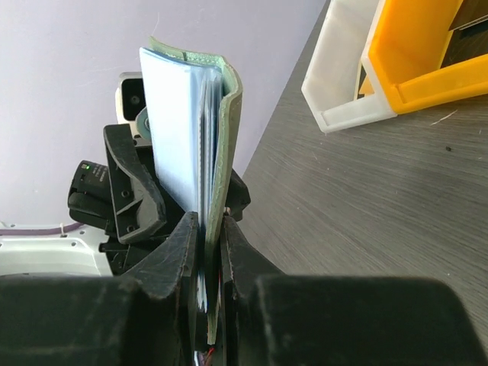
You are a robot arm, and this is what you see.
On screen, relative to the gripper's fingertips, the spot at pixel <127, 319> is lower.
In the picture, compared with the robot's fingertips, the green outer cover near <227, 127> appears higher.
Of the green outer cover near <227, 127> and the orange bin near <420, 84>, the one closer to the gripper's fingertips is the green outer cover.
